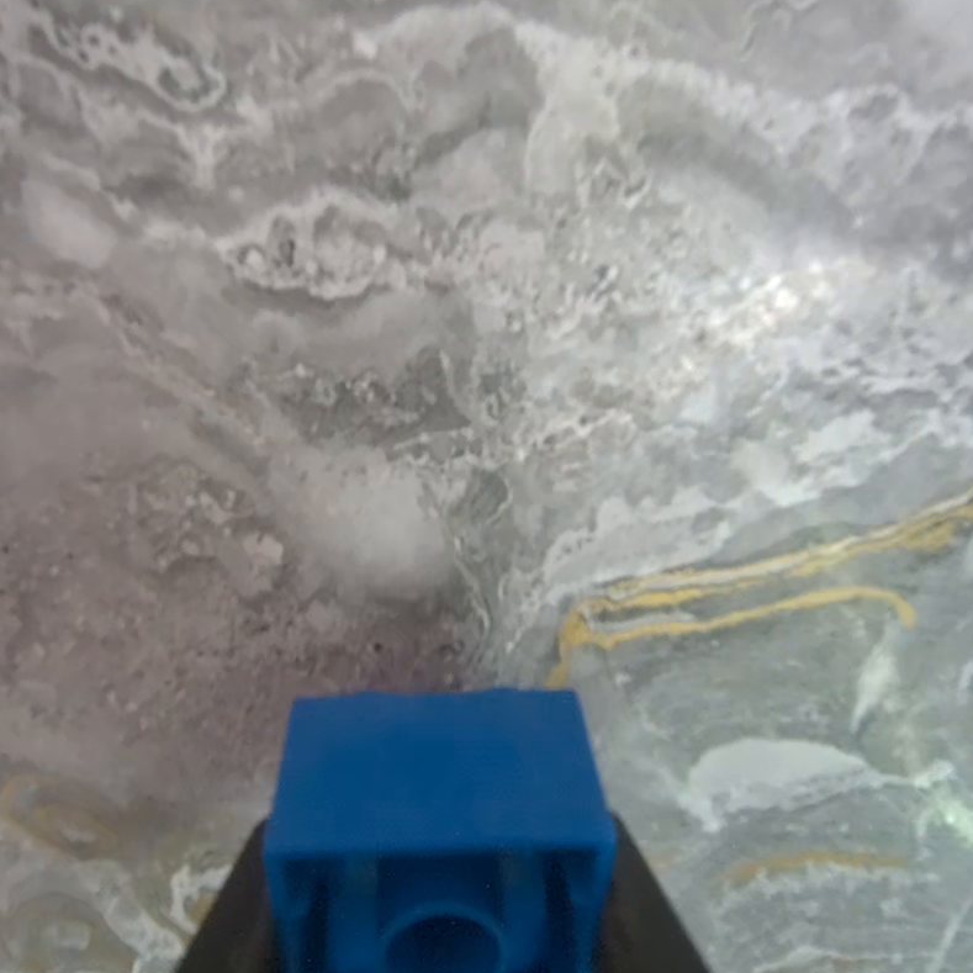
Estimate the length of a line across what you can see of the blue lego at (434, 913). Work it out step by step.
Actual size ≈ 3.1 cm
Edge pixels: (273, 913), (601, 913)
Size in the image = 601 − 273 = 328 px
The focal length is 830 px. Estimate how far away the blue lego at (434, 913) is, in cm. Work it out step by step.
Distance from the camera = focal length × actual size / size in the image = 830 × 3.1 / 328 = 7.8 cm
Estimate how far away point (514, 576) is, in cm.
10.9
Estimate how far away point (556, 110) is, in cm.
9.4
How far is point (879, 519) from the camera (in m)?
0.113
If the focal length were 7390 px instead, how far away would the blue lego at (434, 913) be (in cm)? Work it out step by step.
Distance from the camera = focal length × actual size / size in the image = 7390 × 3.1 / 328 = 69.8 cm
